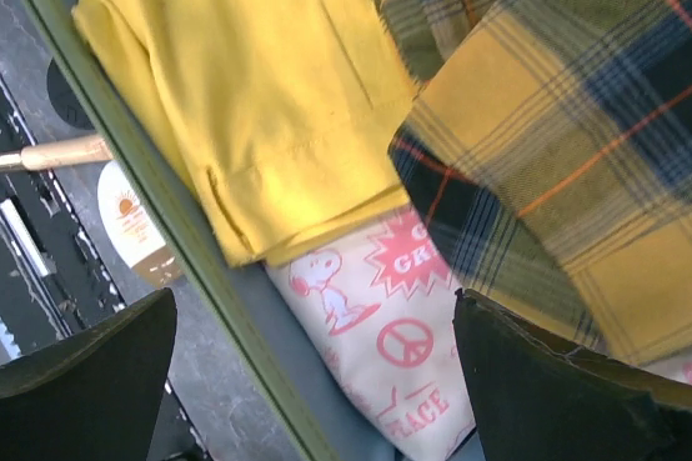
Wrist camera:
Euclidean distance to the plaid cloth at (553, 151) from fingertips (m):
0.108
